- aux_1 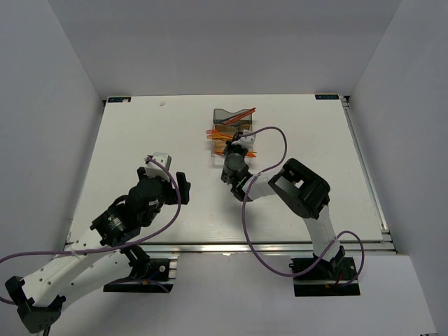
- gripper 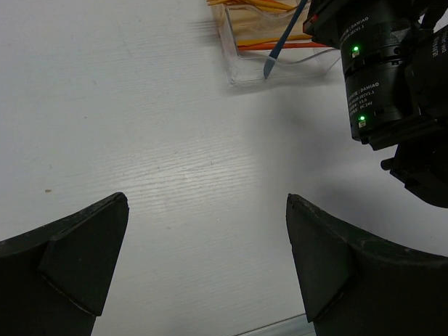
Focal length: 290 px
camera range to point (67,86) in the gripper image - 37 cm.
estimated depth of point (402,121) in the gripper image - 20 cm.
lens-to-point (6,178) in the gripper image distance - 32 cm.
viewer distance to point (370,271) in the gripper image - 7 cm.
